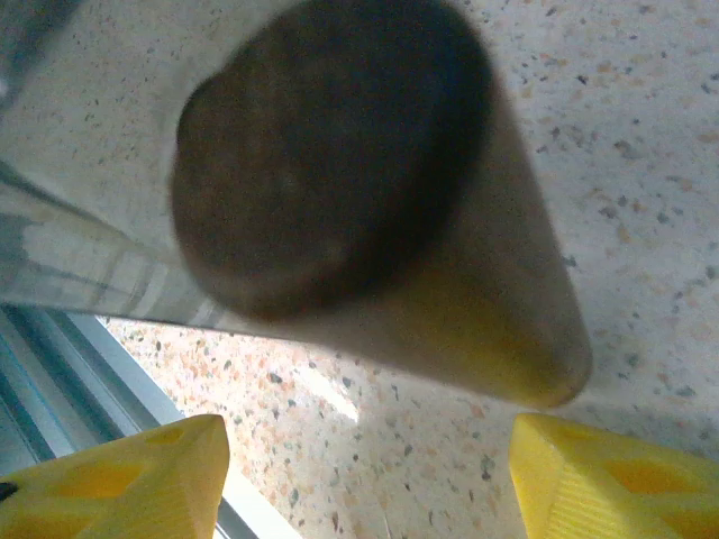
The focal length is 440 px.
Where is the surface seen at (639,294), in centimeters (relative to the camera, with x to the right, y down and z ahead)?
(5.9, 0.4, 9.3)

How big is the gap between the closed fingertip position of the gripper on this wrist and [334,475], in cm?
3.2

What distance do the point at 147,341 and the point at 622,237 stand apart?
0.15 meters

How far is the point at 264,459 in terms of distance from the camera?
0.13 metres

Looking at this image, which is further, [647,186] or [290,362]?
[290,362]

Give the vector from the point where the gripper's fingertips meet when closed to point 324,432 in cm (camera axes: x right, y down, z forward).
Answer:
(-1.2, 0.9, 2.8)

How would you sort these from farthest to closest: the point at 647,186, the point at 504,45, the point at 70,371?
the point at 70,371 → the point at 504,45 → the point at 647,186

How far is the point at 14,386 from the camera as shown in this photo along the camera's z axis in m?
0.20

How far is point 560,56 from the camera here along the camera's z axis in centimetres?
11.0

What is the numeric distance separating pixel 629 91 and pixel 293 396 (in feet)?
0.38

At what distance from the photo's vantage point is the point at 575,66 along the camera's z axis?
0.353ft

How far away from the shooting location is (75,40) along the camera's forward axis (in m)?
0.23

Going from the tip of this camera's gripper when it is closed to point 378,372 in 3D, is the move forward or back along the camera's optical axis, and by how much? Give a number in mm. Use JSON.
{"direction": "forward", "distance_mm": 24}

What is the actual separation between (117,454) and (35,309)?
0.17 meters

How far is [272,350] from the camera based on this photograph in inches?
5.28

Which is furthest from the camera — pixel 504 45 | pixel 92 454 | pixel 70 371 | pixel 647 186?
pixel 70 371

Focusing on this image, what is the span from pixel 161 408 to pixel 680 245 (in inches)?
6.28

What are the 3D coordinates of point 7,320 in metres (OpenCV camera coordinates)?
(-0.174, 0.023, 0.214)

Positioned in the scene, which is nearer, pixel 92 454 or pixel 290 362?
pixel 92 454

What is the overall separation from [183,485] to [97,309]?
0.434ft

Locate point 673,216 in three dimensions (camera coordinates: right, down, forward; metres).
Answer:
(0.066, -0.012, 0.092)

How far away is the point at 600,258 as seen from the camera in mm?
97

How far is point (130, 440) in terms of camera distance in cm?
7.8

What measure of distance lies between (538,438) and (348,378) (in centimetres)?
5.5

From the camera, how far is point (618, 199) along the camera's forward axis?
9.8 cm

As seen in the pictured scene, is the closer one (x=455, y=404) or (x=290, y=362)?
(x=455, y=404)

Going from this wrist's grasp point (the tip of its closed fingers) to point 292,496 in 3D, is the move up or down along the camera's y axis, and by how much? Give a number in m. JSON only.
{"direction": "down", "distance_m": 0.027}
